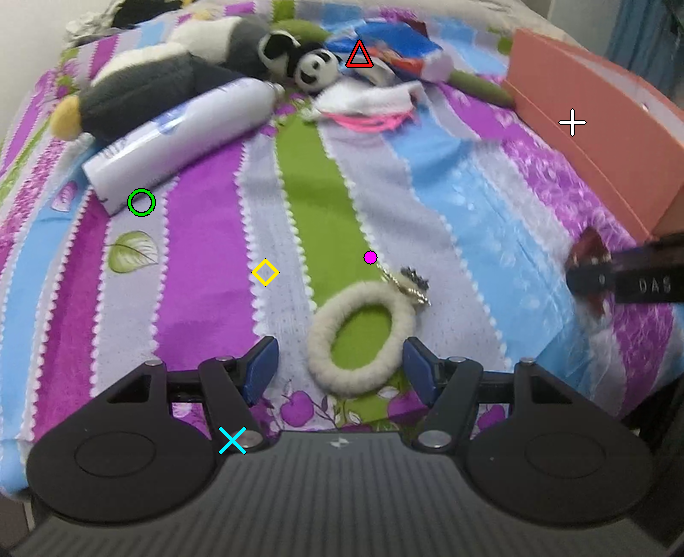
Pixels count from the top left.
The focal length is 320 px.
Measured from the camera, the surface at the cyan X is 6 centimeters away.
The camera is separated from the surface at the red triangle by 33 centimeters.
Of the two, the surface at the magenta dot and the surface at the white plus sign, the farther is the surface at the white plus sign.
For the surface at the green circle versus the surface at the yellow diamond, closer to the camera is the surface at the yellow diamond.
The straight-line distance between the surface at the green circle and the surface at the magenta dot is 20 centimeters.
